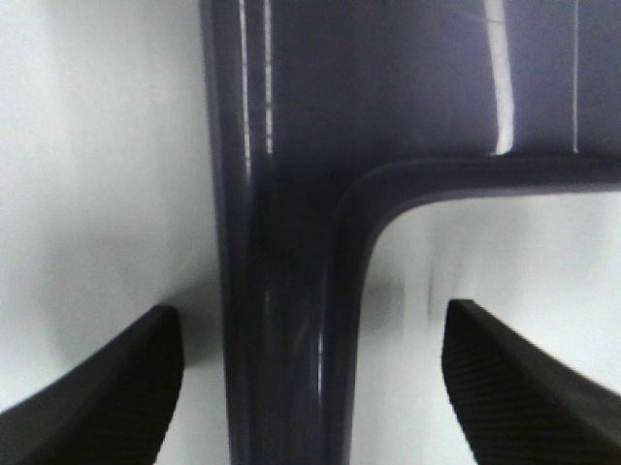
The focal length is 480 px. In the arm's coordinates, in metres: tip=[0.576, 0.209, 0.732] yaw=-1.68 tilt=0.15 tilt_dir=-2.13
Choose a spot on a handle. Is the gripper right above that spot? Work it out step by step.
Handle: pixel (280, 328)
Spot straight below the gripper: (305, 325)
Offset right in the picture ~ -0.006 m
Offset up in the picture ~ -0.001 m
Picture right, in the arm's axes = (cos(yaw), sin(yaw)) = (cos(-1.68), sin(-1.68)) = (-0.109, -0.994)
Picture up, in the arm's axes = (-sin(yaw), cos(yaw)) = (0.994, -0.109)
Move = offset right * picture right + offset up * picture up = -0.006 * (-0.109, -0.994) + (-0.001) * (0.994, -0.109) = (0.000, 0.006) m
Target = tip + move = (0.576, 0.209) + (0.000, 0.006) = (0.576, 0.215) m
Length of the move = sqrt(0.000**2 + 0.006**2) = 0.006 m
Lined up (within 0.02 m)? 0.006 < 0.02, so yes
